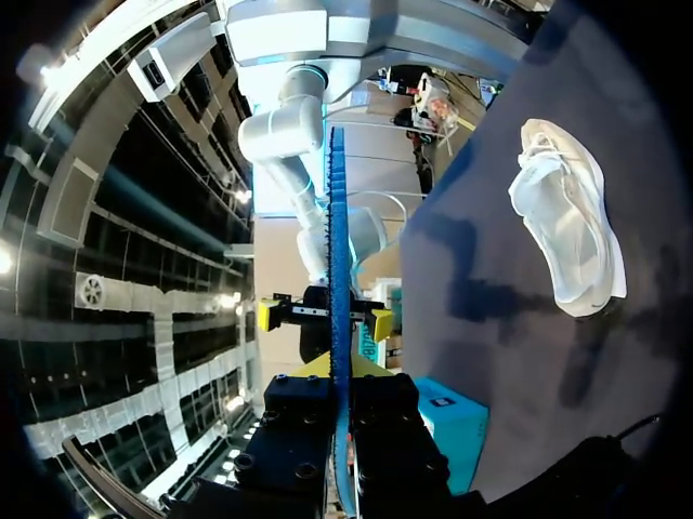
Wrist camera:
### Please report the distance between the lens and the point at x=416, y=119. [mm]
2041

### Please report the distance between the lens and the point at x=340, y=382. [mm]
78

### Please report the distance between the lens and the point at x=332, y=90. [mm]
540

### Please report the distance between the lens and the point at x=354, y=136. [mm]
2479

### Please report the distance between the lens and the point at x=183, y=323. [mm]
3517

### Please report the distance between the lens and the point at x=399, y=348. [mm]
1771

